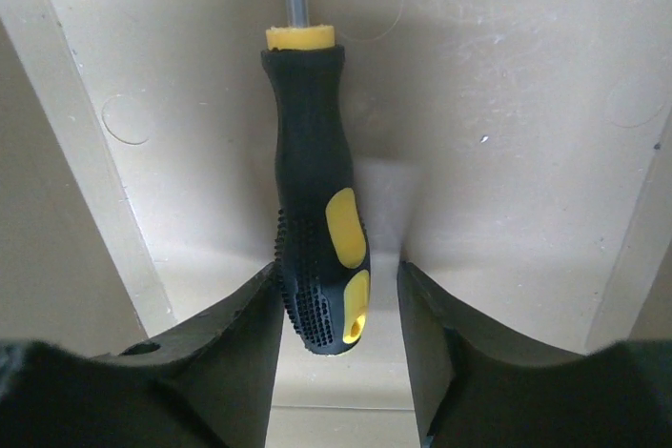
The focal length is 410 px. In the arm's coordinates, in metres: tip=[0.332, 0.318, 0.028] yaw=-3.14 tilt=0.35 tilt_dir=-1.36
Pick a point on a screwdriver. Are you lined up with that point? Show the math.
Screwdriver: at (318, 181)
Going straight down, the gripper lands at: (343, 272)
Error right in the picture ≈ -0.005 m
Error up in the picture ≈ 0.045 m
Picture right, in the arm's axes = (cos(yaw), sin(yaw)) = (cos(-3.14), sin(-3.14)) = (-1.000, -0.002)
Picture up, in the arm's axes = (-sin(yaw), cos(yaw)) = (0.002, -1.000)
Move = error right × picture right + error up × picture up = -0.005 × (-1.000, -0.002) + 0.045 × (0.002, -1.000) = (0.005, -0.045) m
Goal = tip + move = (0.332, 0.318) + (0.005, -0.045) = (0.337, 0.273) m
Length of the move = √(0.005² + (-0.045)²) = 0.045 m
Lined up (within 0.02 m)? 0.045 ≥ 0.02, so no
